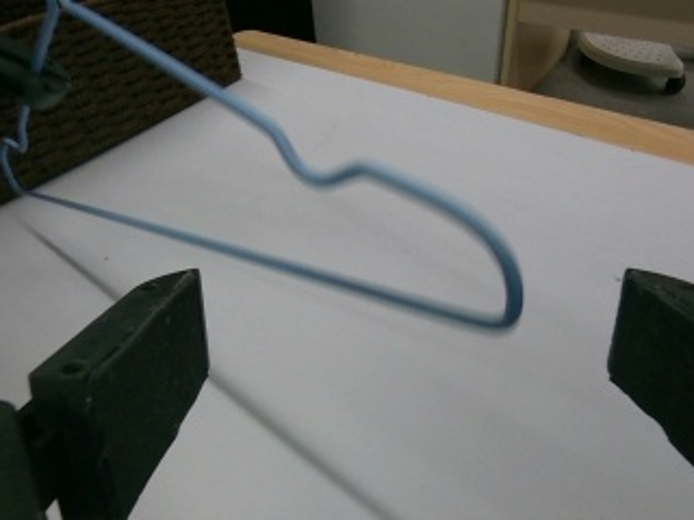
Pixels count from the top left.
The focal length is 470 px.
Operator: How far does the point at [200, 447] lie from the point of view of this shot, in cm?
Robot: 24.1cm.
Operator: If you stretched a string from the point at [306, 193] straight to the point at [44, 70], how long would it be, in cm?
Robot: 18.9cm.
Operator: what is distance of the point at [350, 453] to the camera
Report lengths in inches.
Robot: 9.0in.
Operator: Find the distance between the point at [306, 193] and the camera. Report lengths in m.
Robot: 0.384m.
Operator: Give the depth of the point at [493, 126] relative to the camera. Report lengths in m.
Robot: 0.426m.
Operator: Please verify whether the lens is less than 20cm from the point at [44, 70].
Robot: No.
